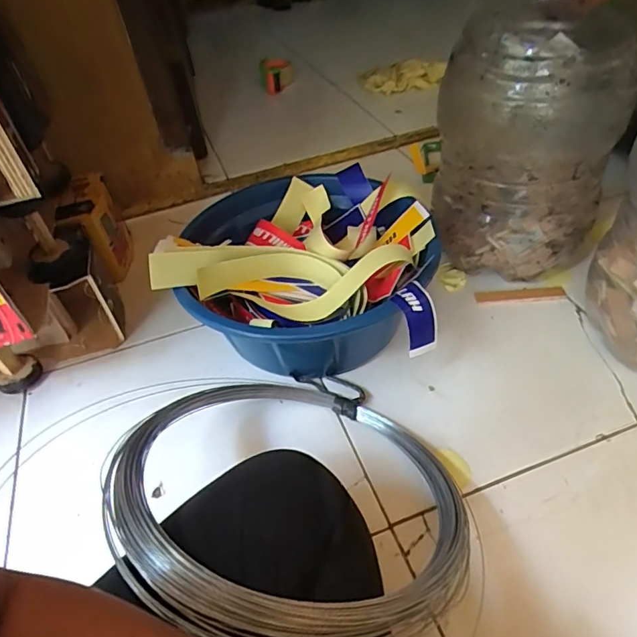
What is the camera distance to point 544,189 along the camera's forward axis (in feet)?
2.11

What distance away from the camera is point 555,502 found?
51.7 centimetres

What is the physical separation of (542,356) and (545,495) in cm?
20.9

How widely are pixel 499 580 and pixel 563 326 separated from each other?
1.248 ft

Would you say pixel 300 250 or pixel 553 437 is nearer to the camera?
pixel 553 437

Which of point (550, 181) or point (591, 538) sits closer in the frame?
point (591, 538)

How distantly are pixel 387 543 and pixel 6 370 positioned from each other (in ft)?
1.81

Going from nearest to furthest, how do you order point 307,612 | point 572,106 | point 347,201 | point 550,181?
1. point 307,612
2. point 572,106
3. point 550,181
4. point 347,201

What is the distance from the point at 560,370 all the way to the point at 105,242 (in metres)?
0.71

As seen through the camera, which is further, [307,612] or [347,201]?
[347,201]

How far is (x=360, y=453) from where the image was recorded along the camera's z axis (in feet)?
1.91

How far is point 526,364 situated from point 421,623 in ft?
1.30

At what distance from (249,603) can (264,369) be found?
0.38 metres

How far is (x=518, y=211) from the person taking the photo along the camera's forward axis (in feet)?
2.23

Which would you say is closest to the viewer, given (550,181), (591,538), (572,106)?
(591,538)

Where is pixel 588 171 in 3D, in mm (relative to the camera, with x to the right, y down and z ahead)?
(354, -193, 637)

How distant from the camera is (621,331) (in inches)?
23.30

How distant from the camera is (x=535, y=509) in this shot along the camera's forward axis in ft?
1.69

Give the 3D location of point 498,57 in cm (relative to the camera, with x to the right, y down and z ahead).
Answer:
(21.2, -30.7, 57.5)

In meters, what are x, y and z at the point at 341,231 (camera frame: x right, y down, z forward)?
(0.038, -0.140, 0.783)

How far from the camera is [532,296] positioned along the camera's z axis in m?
0.74

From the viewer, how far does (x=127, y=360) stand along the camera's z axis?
0.73 meters

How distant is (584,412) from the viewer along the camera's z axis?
0.59 meters
